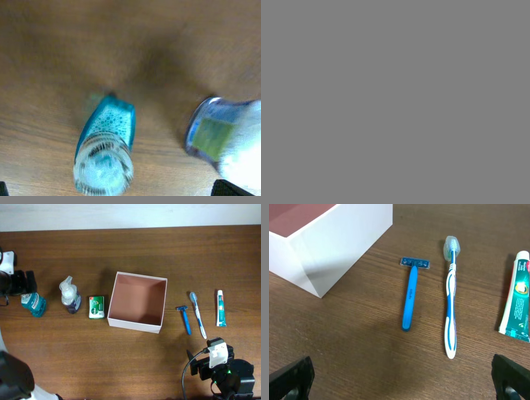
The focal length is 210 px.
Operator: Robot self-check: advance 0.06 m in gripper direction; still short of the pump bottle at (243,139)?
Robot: yes
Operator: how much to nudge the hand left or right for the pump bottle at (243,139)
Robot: right: 0.110 m
